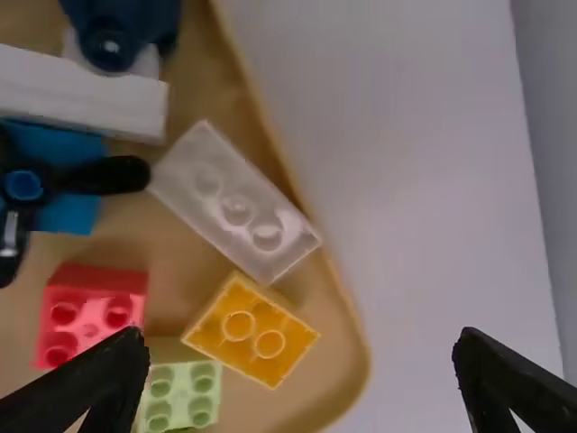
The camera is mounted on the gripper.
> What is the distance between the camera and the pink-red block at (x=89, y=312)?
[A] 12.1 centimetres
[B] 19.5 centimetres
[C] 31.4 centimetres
[A]
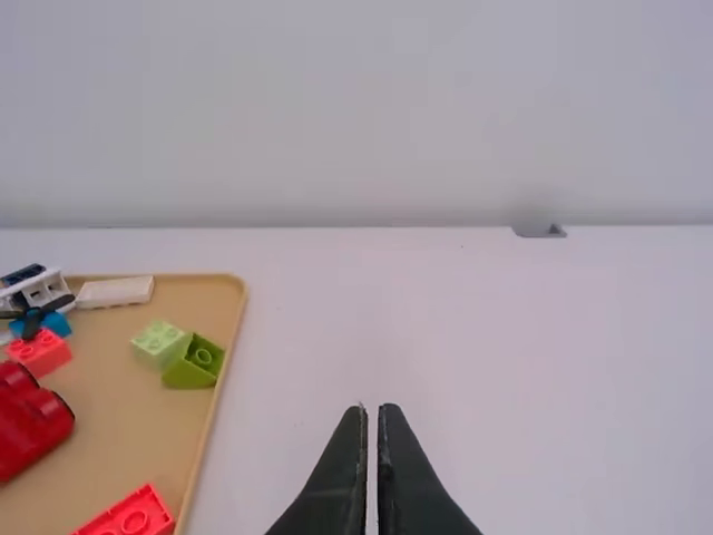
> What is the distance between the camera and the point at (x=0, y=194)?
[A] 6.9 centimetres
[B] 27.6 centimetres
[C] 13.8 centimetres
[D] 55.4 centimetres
[D]
